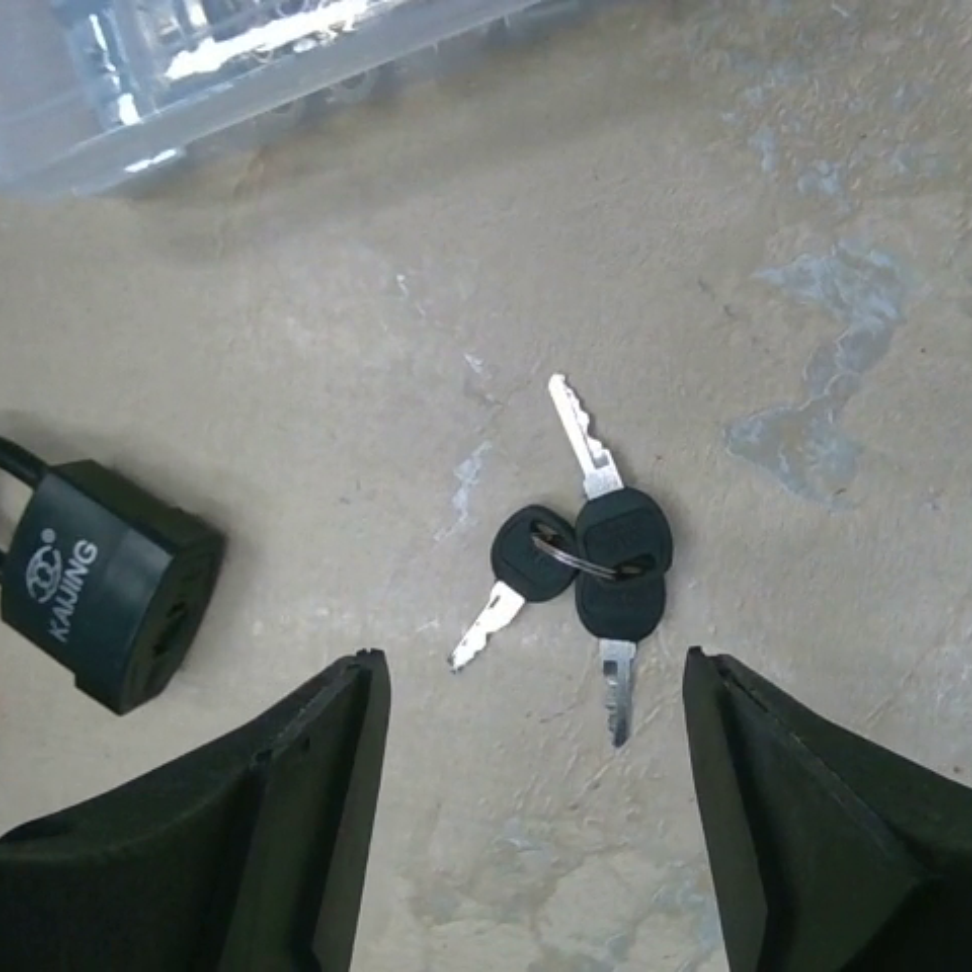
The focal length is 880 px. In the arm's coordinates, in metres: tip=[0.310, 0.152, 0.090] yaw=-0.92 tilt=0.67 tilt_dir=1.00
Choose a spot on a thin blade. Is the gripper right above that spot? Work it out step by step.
Thin blade: at (505, 602)
Where the gripper would land: (613, 559)
Error right in the picture ≈ -0.031 m
Error up in the picture ≈ -0.017 m
Picture right, in the arm's axes = (cos(yaw), sin(yaw)) = (cos(-0.92), sin(-0.92)) = (0.606, -0.796)
Picture up, in the arm's axes = (-sin(yaw), cos(yaw)) = (0.796, 0.606)
Move = error right × picture right + error up × picture up = -0.031 × (0.606, -0.796) + (-0.017) × (0.796, 0.606) = (-0.032, 0.014) m
New position = tip + move = (0.310, 0.152) + (-0.032, 0.014) = (0.278, 0.166) m
Length of the move = √((-0.032)² + 0.014²) = 0.035 m
Lined up (within 0.02 m)? 0.035 ≥ 0.02, so no
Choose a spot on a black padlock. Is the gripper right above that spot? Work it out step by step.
Black padlock: at (106, 568)
Where the gripper would land: (613, 559)
Error right in the picture ≈ -0.131 m
Error up in the picture ≈ -0.007 m
Picture right, in the arm's axes = (cos(yaw), sin(yaw)) = (cos(-0.92), sin(-0.92)) = (0.606, -0.796)
Picture up, in the arm's axes = (-sin(yaw), cos(yaw)) = (0.796, 0.606)
Move = error right × picture right + error up × picture up = -0.131 × (0.606, -0.796) + (-0.007) × (0.796, 0.606) = (-0.085, 0.100) m
New position = tip + move = (0.310, 0.152) + (-0.085, 0.100) = (0.225, 0.252) m
Length of the move = √((-0.085)² + 0.100²) = 0.131 m
Lined up (within 0.02 m)? 0.131 ≥ 0.02, so no
